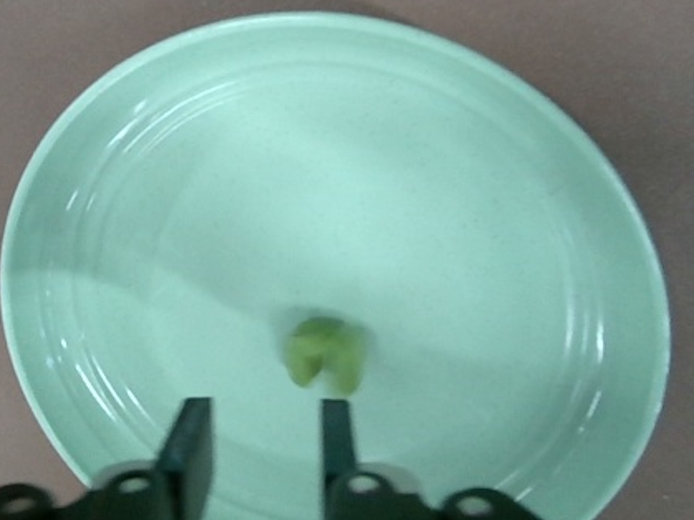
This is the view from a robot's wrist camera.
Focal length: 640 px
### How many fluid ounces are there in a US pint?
There are 16 US fluid ounces in a US pint.

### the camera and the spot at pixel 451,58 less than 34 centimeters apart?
Yes

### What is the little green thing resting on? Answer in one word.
Plate

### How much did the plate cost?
Can't tell from the photo.

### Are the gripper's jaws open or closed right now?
The gripper is open, with a gap between its two jaws.

